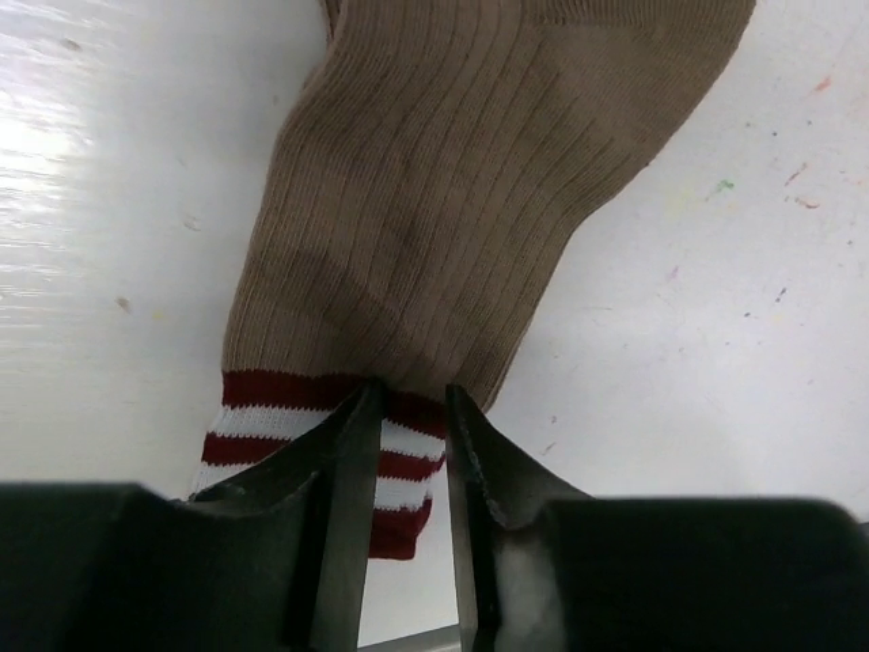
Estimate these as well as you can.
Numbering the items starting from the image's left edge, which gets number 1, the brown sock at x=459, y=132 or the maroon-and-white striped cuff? The maroon-and-white striped cuff
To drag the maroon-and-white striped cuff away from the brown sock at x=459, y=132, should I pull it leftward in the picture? Yes
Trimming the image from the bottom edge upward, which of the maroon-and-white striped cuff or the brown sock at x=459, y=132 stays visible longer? The brown sock
